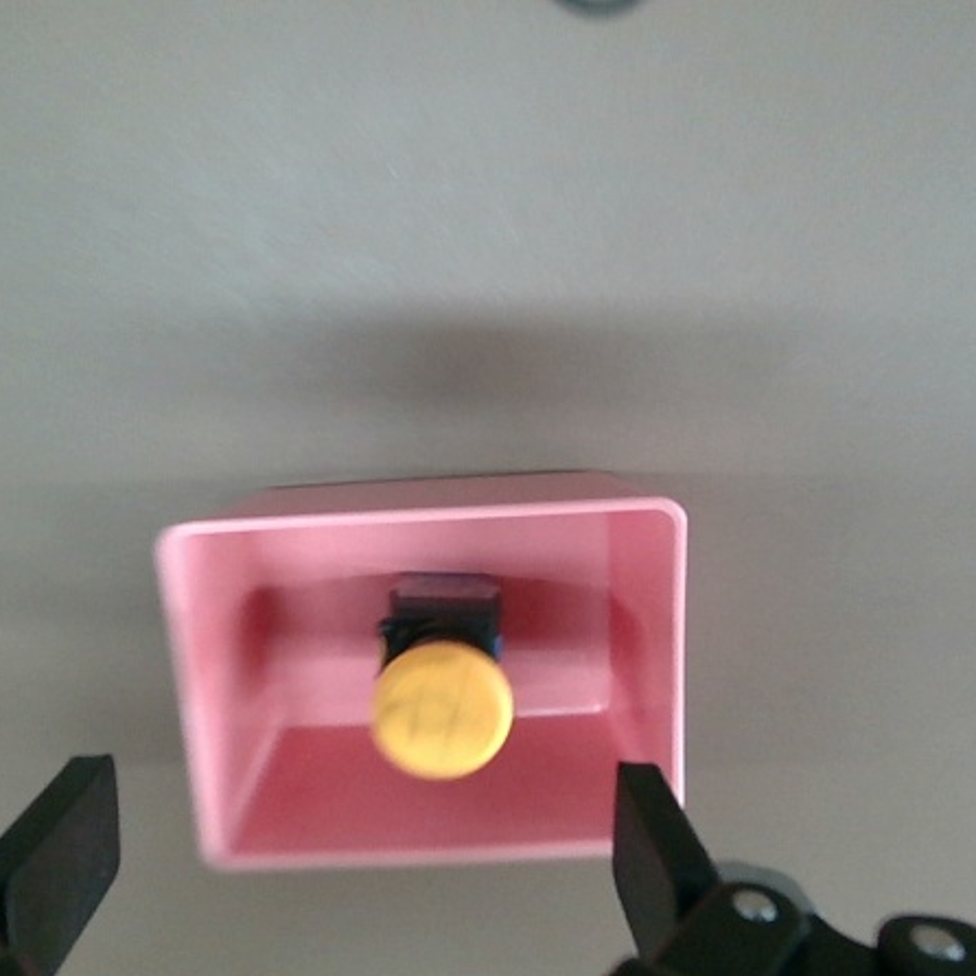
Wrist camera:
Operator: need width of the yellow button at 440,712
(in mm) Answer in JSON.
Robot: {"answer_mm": 38}
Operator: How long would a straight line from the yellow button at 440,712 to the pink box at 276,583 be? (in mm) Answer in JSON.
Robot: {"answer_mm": 108}
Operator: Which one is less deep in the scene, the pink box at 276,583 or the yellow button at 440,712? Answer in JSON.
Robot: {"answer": "yellow button"}
